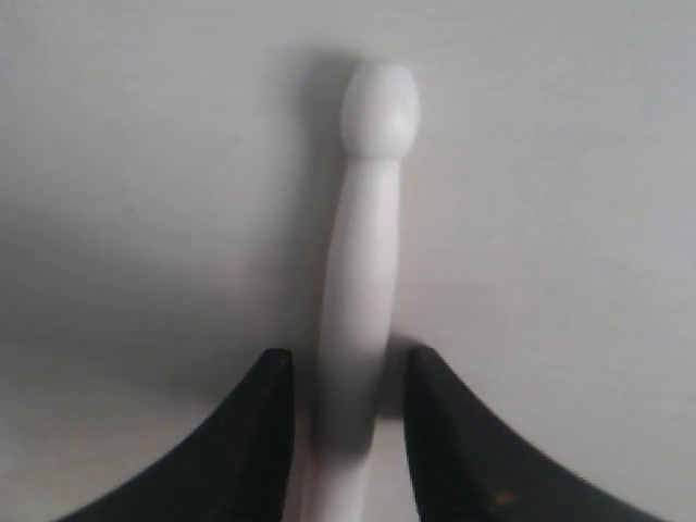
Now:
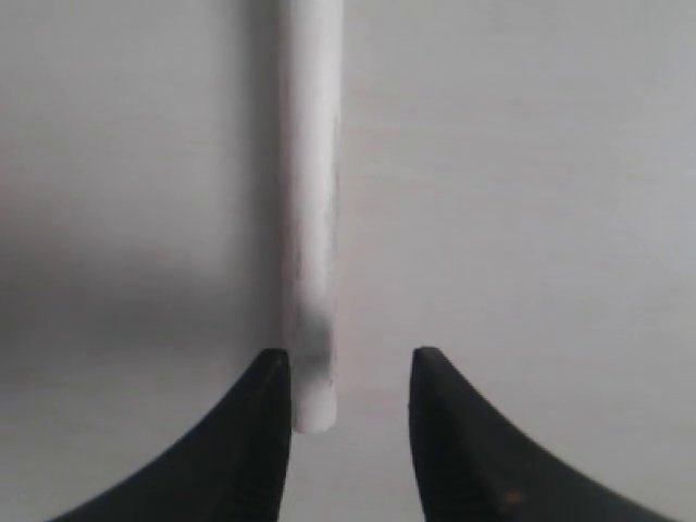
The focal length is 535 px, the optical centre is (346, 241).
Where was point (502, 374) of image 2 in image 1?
out of view
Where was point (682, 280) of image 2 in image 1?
out of view
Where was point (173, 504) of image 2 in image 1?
on the gripper
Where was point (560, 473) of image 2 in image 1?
on the gripper
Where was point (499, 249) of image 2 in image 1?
out of view
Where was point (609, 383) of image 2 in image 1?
out of view
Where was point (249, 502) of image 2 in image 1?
on the gripper
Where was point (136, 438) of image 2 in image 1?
out of view
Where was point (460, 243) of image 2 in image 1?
out of view
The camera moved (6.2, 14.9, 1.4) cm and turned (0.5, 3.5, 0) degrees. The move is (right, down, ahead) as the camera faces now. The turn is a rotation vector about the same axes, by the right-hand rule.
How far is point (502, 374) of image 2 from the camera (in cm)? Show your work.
In image 1: out of view, so can't triangulate
Depth ~ 15.9 cm
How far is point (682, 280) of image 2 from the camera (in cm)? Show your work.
In image 1: out of view, so can't triangulate
Depth ~ 14.8 cm
